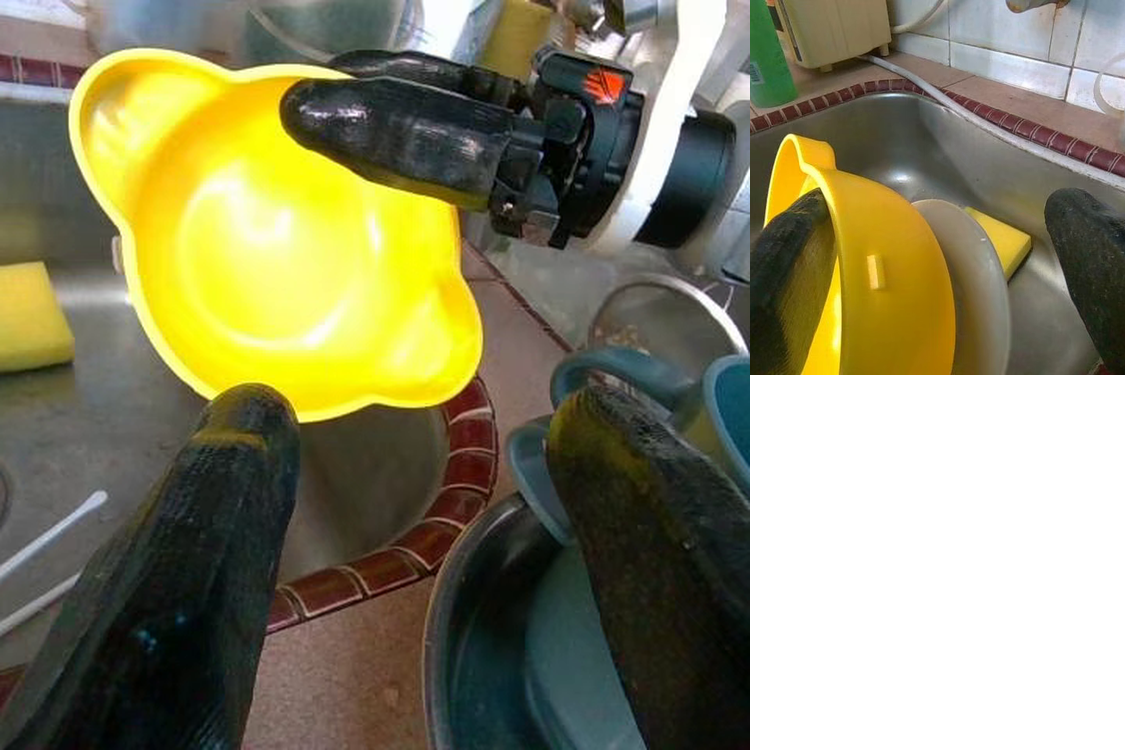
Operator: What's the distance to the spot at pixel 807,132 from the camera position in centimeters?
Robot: I'd estimate 39.7cm.
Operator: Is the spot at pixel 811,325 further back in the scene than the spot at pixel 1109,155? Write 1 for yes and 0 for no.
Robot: 0
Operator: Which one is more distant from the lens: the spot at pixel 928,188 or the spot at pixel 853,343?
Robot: I think the spot at pixel 928,188.
